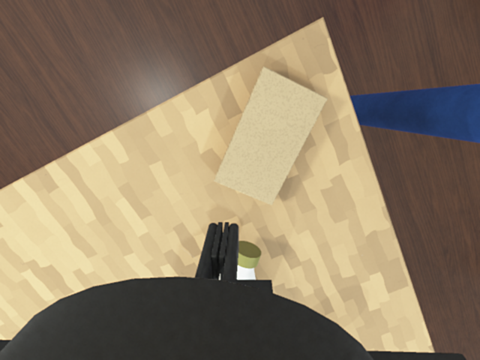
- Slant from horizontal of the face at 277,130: 0 degrees
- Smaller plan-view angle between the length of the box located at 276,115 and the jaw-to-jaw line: 66 degrees
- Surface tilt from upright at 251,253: 1 degree
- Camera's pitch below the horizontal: 73 degrees
